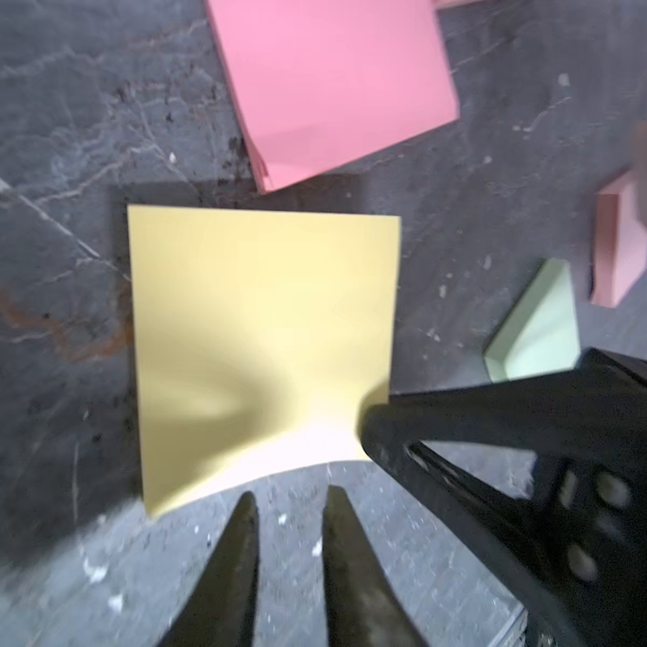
Prompt: I'd like to know the width of the thin yellow page at <266, 293>. (Unit: cm) Digits only.
Response: 7.6

Prompt: What is the depth value of the thin yellow page at <266, 293>, in cm? Digits only.
Response: 9.8

